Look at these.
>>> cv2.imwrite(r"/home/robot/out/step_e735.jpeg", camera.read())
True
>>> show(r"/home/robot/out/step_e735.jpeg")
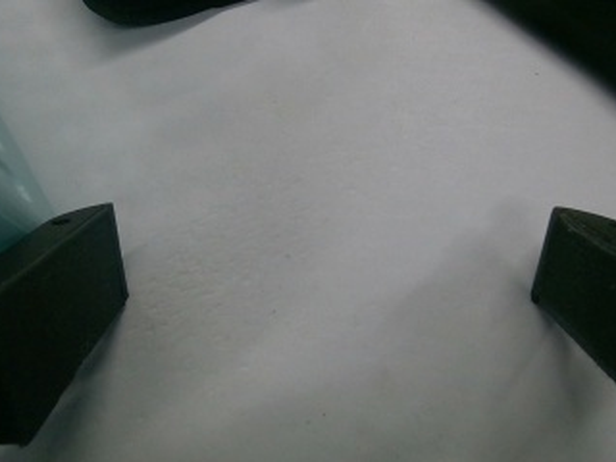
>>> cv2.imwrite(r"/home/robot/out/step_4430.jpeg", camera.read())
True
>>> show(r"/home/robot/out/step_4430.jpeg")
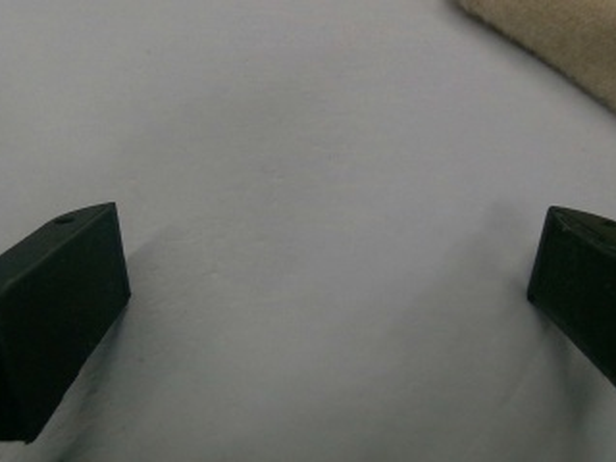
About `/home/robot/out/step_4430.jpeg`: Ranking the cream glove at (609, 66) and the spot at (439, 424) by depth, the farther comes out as the cream glove at (609, 66).
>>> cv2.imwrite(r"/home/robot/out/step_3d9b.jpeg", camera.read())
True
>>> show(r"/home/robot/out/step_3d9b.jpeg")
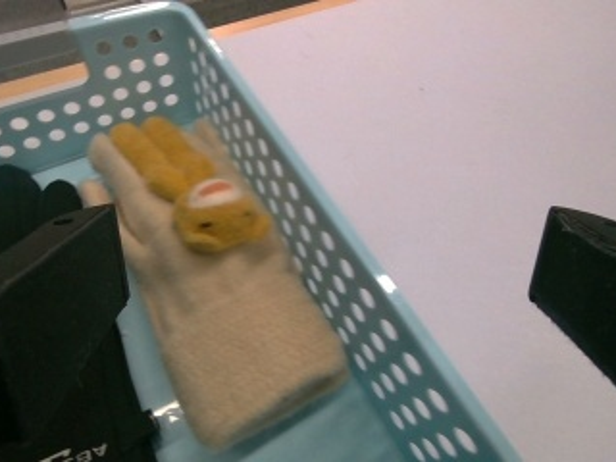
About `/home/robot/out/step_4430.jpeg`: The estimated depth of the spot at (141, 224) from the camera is 10.4 centimeters.
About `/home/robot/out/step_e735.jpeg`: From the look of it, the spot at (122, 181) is 10.6 centimeters from the camera.
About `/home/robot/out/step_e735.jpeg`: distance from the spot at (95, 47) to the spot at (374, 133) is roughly 8.8 centimeters
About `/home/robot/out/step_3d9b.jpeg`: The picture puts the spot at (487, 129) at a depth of 33.2 centimeters.
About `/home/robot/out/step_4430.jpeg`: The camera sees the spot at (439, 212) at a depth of 10.7 centimeters.
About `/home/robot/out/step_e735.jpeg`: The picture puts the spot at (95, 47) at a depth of 12.4 centimeters.
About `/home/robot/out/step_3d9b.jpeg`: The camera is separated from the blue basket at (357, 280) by 17.2 centimeters.
